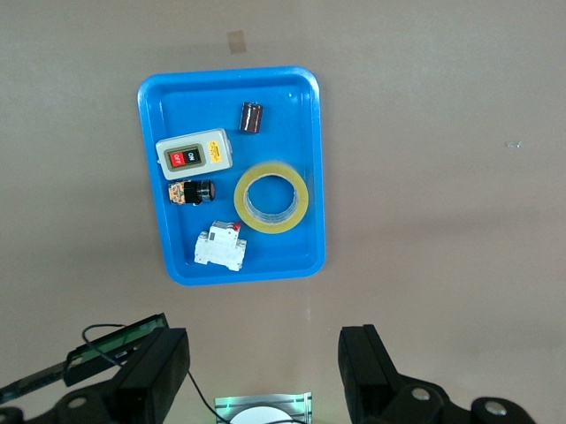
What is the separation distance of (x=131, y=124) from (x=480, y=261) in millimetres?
647

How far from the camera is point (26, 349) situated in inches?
24.56

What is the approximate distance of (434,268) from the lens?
0.627 metres

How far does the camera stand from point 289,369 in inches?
26.46

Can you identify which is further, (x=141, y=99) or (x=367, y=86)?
(x=367, y=86)

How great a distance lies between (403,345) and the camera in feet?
2.204

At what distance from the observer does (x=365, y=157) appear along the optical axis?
1.844 feet

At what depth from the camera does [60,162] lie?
0.536 meters

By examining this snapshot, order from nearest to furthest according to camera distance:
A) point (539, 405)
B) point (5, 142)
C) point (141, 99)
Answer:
1. point (141, 99)
2. point (5, 142)
3. point (539, 405)

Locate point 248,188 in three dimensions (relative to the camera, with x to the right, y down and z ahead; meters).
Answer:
(-0.061, -0.045, 0.565)

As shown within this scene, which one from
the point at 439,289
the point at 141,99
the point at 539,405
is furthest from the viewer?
the point at 539,405

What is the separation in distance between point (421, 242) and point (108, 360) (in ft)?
1.671

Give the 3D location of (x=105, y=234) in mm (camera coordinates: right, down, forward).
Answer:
(-302, 31, 572)

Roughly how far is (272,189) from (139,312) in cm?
33.0

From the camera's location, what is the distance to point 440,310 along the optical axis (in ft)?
2.142

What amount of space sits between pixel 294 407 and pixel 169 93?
639 mm

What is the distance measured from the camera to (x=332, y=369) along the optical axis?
678 mm

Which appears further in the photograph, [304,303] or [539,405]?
[539,405]

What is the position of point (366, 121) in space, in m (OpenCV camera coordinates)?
(0.129, -0.151, 0.545)

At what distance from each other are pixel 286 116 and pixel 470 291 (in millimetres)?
473

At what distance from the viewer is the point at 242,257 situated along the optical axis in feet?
1.831

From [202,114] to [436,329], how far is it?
583 millimetres

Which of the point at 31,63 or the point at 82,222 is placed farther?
the point at 82,222
